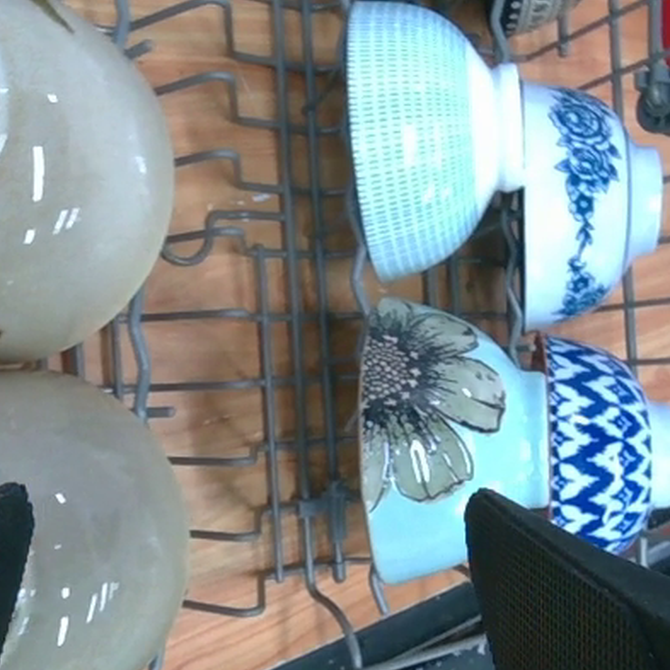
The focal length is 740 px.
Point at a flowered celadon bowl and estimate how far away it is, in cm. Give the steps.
Location: (452, 406)
Edge pixels: (454, 317), (454, 565)
Apparent span = 565 − 317 = 248 px
Actual span ≈ 9.3 cm
Depth = focal length × actual span / apparent span = 740 × 9.3 / 248 = 27.8 cm
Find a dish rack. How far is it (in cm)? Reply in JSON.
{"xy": [306, 212], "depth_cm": 34.4}
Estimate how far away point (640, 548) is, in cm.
47.2
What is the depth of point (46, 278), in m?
0.20
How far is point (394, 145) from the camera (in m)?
0.26
